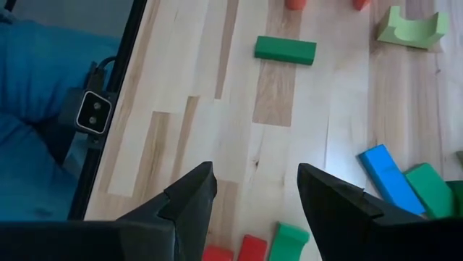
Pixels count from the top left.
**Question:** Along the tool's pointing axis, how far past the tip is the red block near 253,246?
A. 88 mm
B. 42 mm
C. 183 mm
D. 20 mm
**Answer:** A.

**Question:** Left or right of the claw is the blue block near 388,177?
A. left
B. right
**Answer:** B.

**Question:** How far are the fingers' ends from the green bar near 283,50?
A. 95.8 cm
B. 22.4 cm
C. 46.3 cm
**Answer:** B.

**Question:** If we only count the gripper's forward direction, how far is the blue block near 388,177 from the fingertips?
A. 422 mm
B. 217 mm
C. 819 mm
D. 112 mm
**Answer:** D.

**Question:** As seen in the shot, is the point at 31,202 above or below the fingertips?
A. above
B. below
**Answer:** B.

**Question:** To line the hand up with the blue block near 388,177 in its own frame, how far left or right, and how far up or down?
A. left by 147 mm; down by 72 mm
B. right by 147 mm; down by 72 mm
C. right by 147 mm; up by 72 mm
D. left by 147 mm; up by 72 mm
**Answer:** B.

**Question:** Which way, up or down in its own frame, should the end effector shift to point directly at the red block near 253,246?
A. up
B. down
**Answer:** B.

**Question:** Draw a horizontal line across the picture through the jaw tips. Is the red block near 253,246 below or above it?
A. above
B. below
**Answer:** B.

